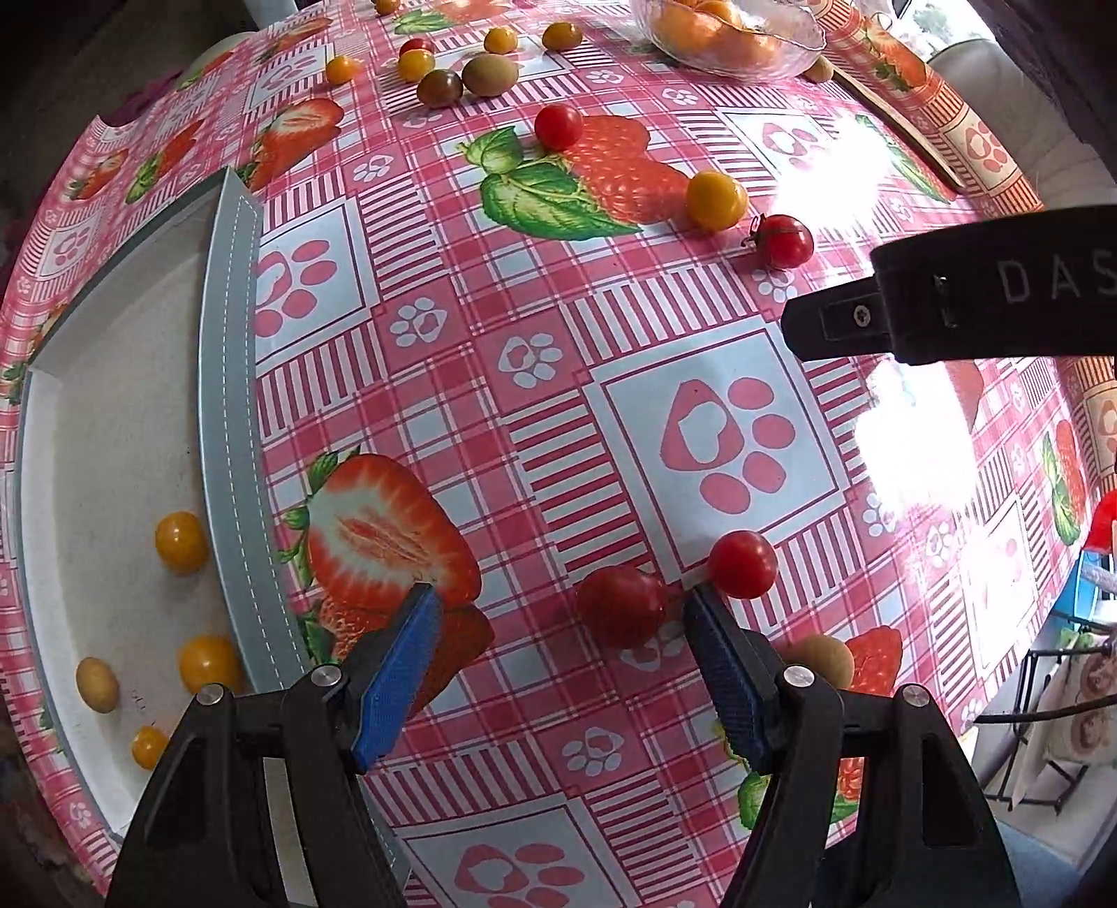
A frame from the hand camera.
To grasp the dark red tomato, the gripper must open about 25 millimetres.
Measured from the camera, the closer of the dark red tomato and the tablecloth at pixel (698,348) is the dark red tomato.
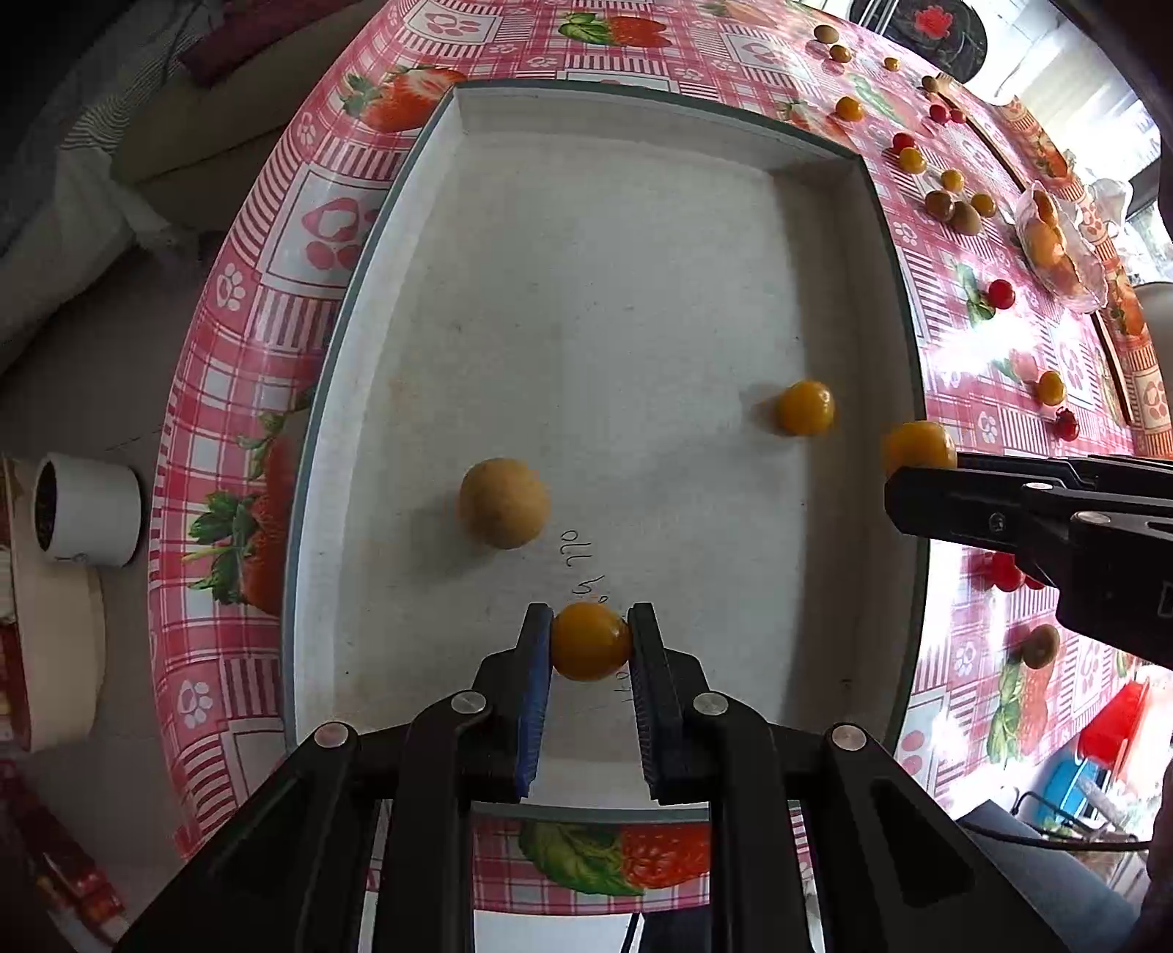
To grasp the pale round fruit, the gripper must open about 28 millimetres.
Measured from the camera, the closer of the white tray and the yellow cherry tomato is the yellow cherry tomato.
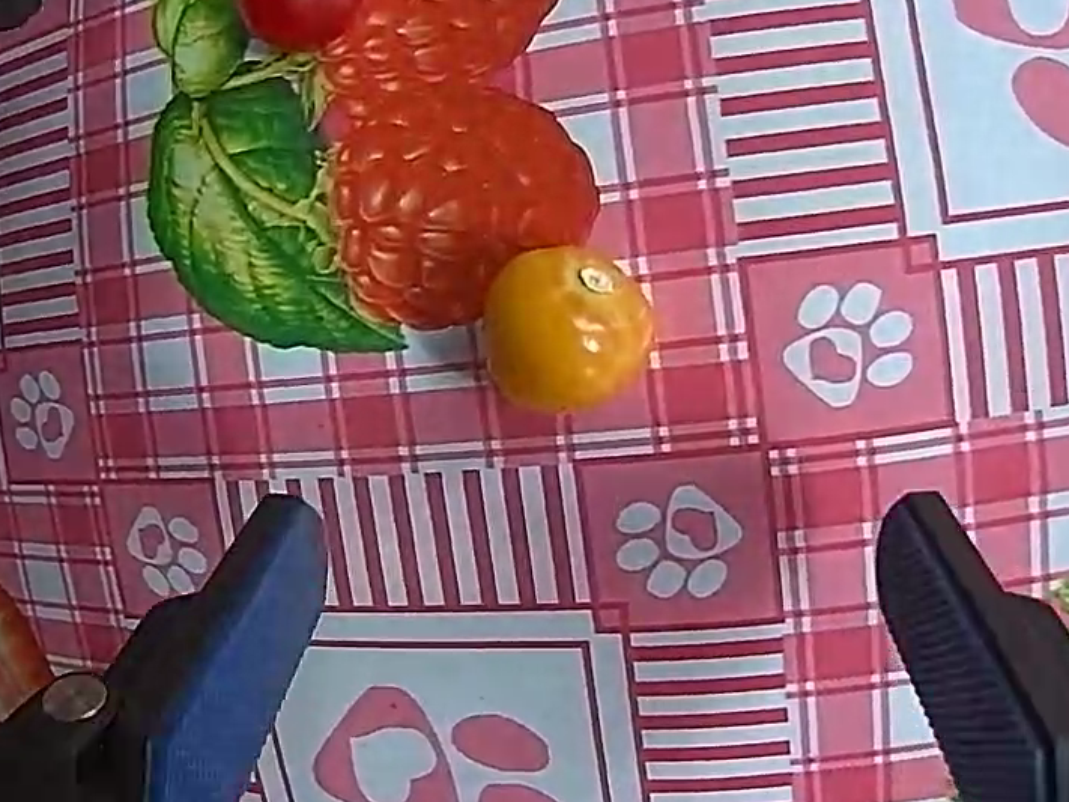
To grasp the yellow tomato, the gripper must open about 24 millimetres.
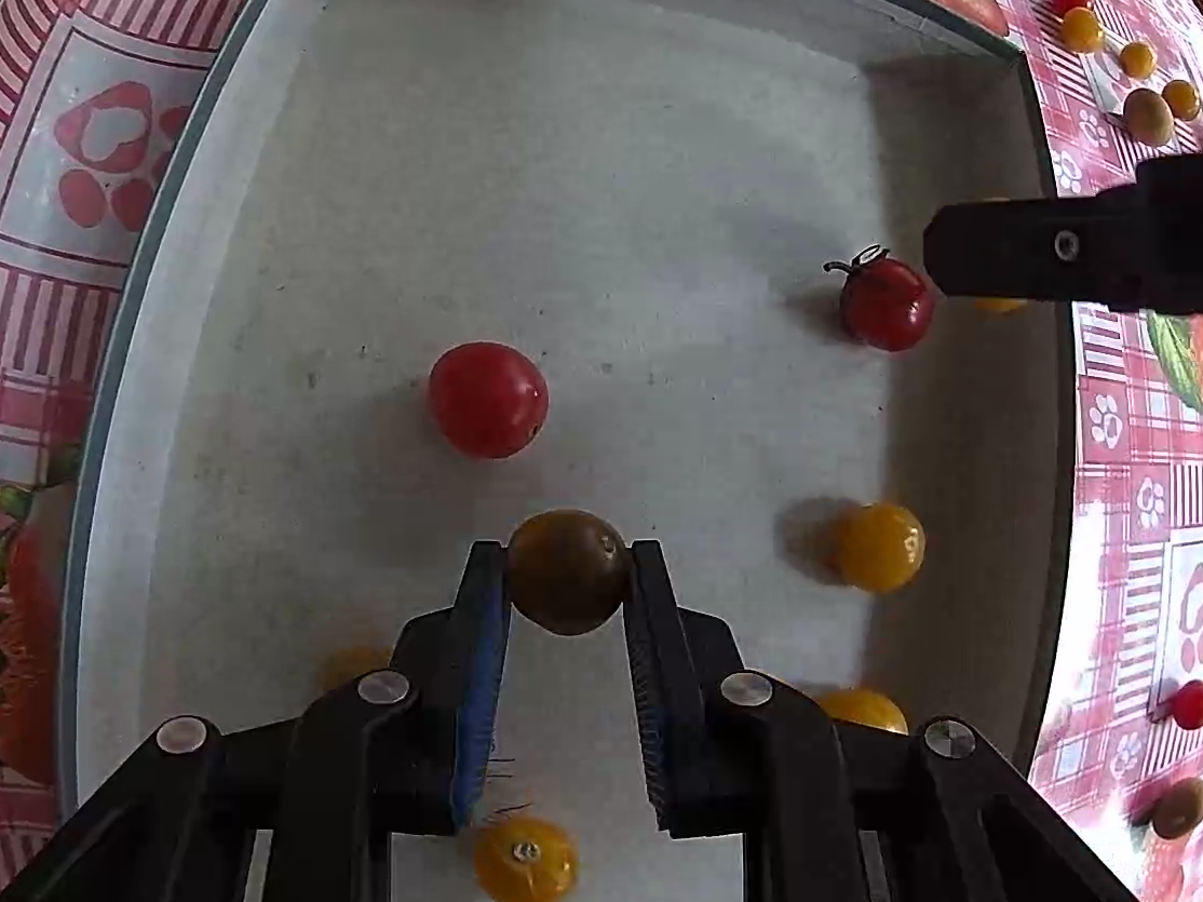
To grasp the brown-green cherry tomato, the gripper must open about 21 millimetres.
